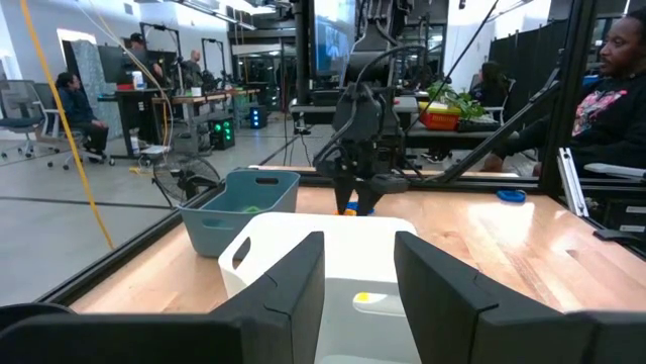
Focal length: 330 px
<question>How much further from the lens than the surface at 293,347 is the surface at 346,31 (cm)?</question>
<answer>Roughly 129 cm.</answer>
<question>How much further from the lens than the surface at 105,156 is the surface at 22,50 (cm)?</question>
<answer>Roughly 74 cm.</answer>
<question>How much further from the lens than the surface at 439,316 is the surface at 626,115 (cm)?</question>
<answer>Roughly 111 cm.</answer>
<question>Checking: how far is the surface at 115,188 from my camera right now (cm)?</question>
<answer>Roughly 333 cm.</answer>
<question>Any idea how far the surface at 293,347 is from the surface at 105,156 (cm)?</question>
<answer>Roughly 459 cm.</answer>
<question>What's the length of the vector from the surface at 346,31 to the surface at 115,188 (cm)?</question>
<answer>Roughly 306 cm.</answer>
